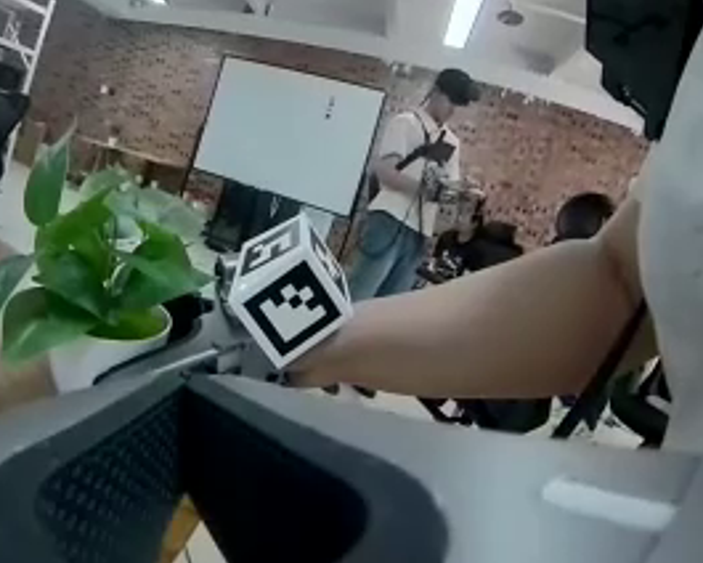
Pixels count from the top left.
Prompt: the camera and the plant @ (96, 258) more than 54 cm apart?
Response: no

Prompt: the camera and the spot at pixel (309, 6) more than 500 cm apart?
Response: no

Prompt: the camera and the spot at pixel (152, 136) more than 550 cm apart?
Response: no

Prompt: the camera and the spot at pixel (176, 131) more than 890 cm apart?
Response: no

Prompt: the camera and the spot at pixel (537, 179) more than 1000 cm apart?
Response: no

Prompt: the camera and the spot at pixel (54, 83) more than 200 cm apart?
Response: yes

